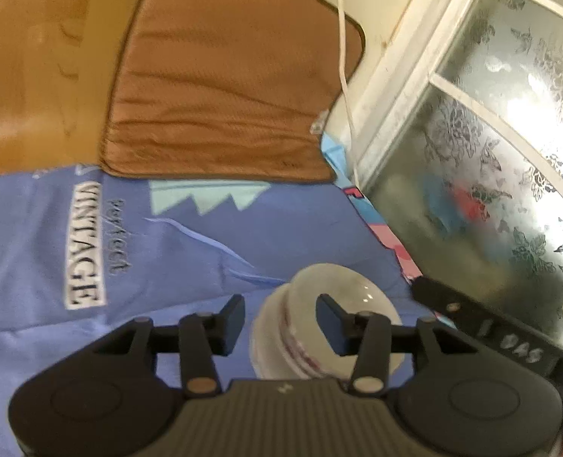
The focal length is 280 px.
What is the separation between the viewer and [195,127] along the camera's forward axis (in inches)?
14.85

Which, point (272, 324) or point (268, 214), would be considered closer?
point (272, 324)

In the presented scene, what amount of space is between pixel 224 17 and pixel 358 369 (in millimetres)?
385

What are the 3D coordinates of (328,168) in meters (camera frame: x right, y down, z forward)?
(0.083, -0.106, 0.489)

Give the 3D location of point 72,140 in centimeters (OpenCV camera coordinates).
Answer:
(-29.1, -12.5, 29.8)

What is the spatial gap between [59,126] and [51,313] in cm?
27.6

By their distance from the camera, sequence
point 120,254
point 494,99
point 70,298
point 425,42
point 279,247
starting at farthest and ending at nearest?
point 425,42 > point 494,99 > point 279,247 > point 120,254 > point 70,298

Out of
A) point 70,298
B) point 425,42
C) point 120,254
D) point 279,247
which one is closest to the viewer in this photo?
point 70,298

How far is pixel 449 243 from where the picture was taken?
0.447 metres

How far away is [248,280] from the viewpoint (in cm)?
24.8

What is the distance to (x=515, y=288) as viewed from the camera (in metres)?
0.338

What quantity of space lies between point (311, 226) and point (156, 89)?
27.5 cm

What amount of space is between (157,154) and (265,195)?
15.7 centimetres

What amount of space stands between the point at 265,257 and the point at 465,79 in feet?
1.482

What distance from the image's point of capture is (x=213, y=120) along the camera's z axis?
0.386m

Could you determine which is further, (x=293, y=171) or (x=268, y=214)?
(x=293, y=171)

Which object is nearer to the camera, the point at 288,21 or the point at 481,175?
the point at 288,21

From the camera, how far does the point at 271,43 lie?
33.3 cm

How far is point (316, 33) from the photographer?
1.136ft

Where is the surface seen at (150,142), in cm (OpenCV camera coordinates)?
(-18.0, -11.9, 34.5)

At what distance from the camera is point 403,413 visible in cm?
4.5

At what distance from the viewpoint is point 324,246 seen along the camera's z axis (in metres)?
0.323

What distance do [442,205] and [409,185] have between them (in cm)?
8.2
